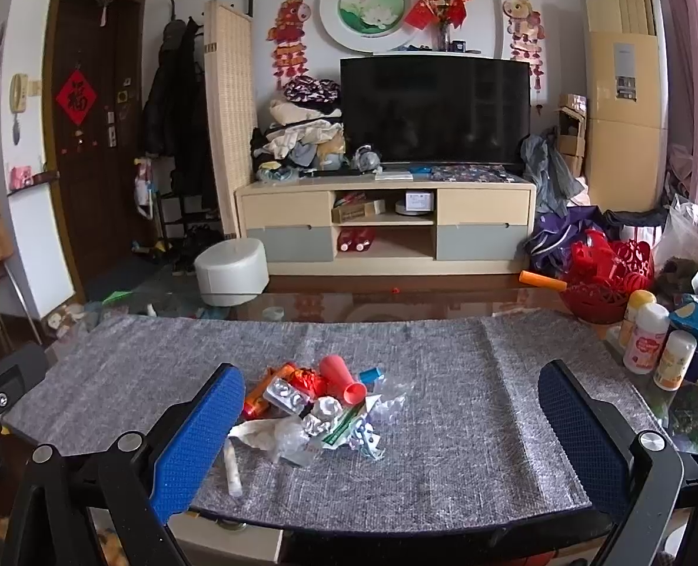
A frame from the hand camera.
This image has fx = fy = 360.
Question: distance from camera to the point at 129,204?
A: 114.4 centimeters B: 229.8 centimeters
Answer: B: 229.8 centimeters

Question: Determine whether the point at 189,325 is positioned farther from the camera than the point at 503,3.
A: Yes B: No
Answer: B: No

Question: Tell me which of the point at 221,500 and the point at 234,348 is more distant from the lens.
A: the point at 234,348 B: the point at 221,500
Answer: A: the point at 234,348

Question: Compared with the point at 423,102, is the point at 379,392 closer to the camera?
A: Yes B: No
Answer: A: Yes

